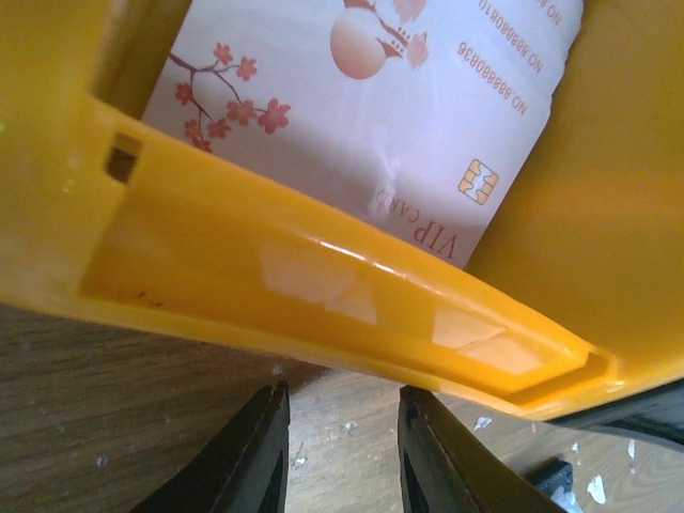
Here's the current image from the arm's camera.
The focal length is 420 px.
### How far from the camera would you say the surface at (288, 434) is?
It's 3.9 in away.

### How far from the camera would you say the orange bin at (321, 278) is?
It's 2.2 in away.

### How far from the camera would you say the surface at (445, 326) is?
It's 2.7 in away.

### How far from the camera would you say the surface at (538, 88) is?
It's 4.2 in away.

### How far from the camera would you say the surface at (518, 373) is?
It's 3.3 in away.

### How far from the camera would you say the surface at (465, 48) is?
It's 3.6 in away.

